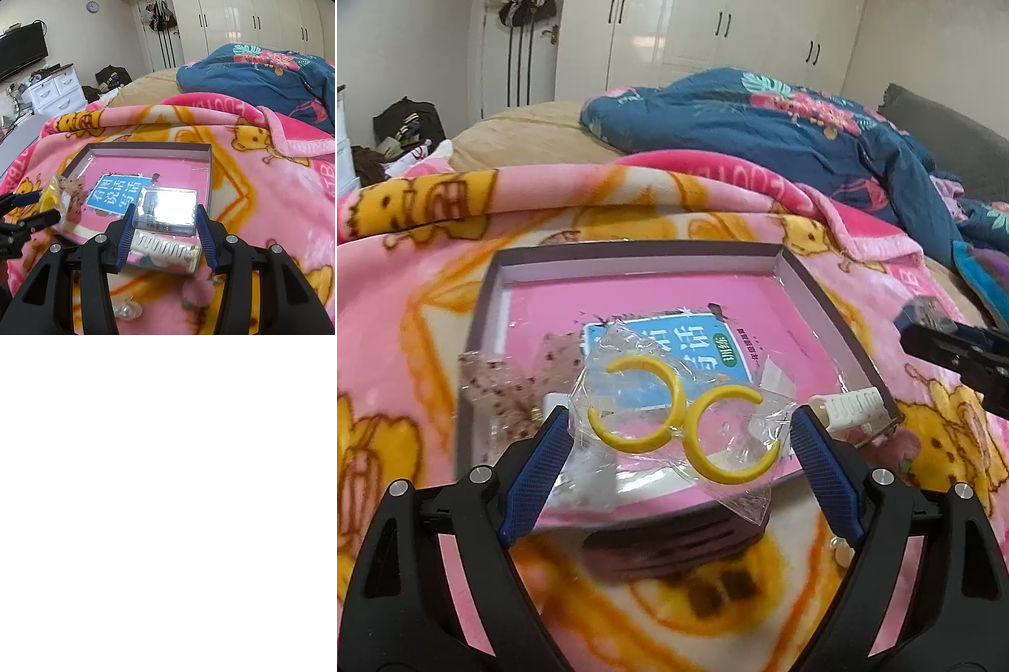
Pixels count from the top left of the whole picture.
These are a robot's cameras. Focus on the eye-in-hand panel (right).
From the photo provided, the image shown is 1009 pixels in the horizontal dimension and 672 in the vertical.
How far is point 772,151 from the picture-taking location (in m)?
0.442

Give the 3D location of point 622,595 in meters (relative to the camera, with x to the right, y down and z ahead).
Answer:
(-0.028, 0.143, 0.131)

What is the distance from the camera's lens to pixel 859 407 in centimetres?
20.1

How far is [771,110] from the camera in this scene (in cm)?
44.1

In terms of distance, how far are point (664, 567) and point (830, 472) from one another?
12.3 centimetres

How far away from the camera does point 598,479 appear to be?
15.1 centimetres

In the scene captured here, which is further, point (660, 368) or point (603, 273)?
point (603, 273)

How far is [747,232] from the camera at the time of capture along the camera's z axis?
396mm

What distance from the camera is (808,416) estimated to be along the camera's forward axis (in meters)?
0.102

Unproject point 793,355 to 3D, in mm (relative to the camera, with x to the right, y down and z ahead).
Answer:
(108, 18, 272)

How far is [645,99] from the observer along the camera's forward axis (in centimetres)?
54.8

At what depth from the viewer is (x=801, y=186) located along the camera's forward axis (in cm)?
45.7

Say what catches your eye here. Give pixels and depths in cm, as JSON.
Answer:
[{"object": "dark purple scrunchie", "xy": [671, 543], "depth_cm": 15.2}, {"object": "shallow pink-lined box", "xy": [629, 261], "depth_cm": 29.8}, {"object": "speckled bow clip", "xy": [500, 382], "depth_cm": 17.0}]

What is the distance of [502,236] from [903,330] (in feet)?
1.286

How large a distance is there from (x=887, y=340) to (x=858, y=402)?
0.156m

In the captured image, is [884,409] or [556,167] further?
[556,167]

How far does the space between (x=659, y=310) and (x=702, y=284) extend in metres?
0.062

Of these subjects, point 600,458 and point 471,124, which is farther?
point 471,124
